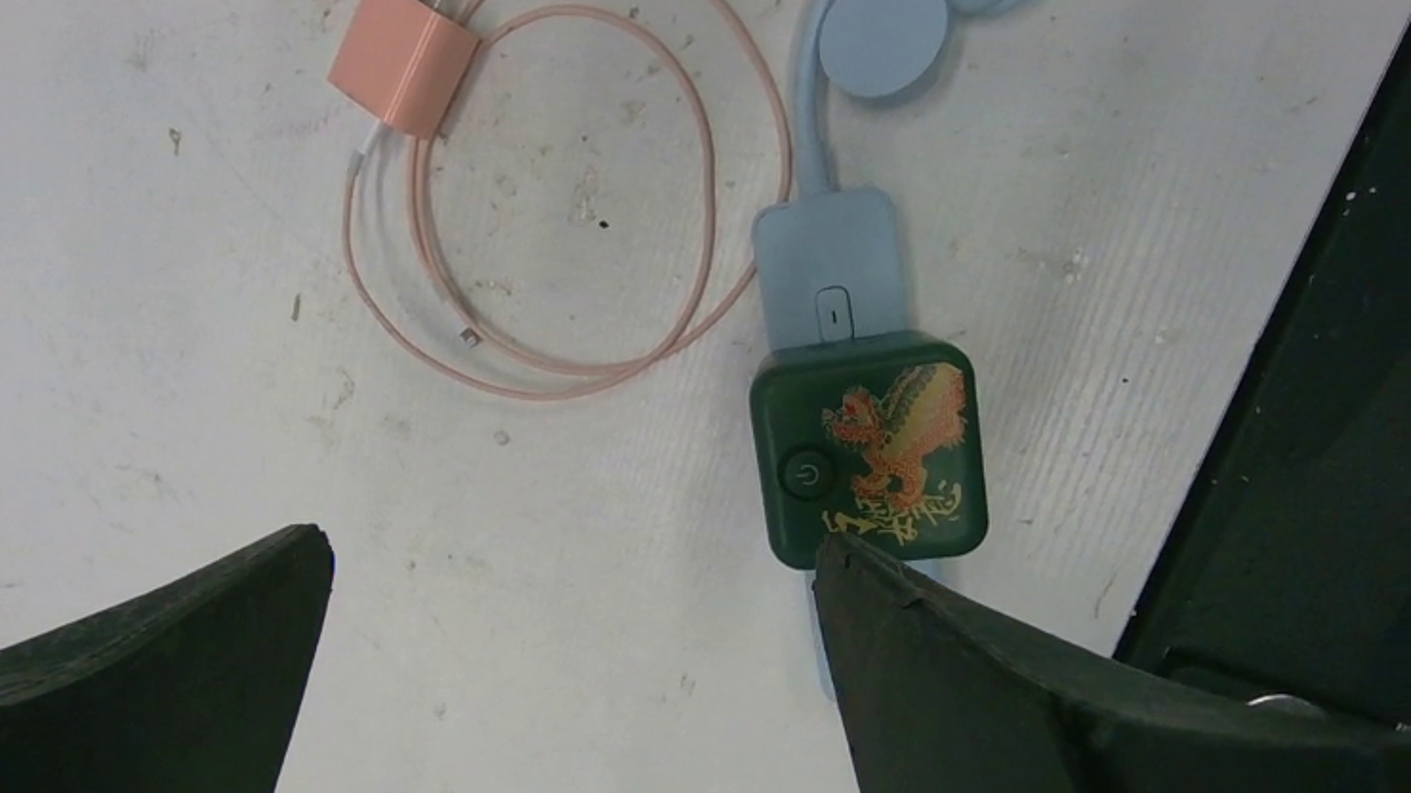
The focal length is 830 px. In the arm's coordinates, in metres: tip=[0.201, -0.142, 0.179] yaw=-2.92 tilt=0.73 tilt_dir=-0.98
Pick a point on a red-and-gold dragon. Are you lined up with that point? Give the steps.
Red-and-gold dragon: at (902, 426)
Spot straight below the gripper: (729, 401)
Gap right in the picture ≈ 0.058 m
Gap up in the picture ≈ 0.009 m, ignoring height (the point only appears below the landing spot because of the viewpoint)
Picture right, in the arm's axes = (cos(yaw), sin(yaw)) = (cos(-2.92), sin(-2.92)) = (-0.976, -0.220)
Picture up, in the arm's axes = (-sin(yaw), cos(yaw)) = (0.220, -0.976)
Move = gap right × picture right + gap up × picture up = 0.058 × (-0.976, -0.220) + 0.009 × (0.220, -0.976) = (-0.055, -0.022) m
Goal = tip + move = (0.201, -0.142) + (-0.055, -0.022) = (0.146, -0.164) m
Distance to move = √((-0.055)² + (-0.022)²) = 0.059 m
Lined up (within 0.02 m)? 0.059 ≥ 0.02, so no
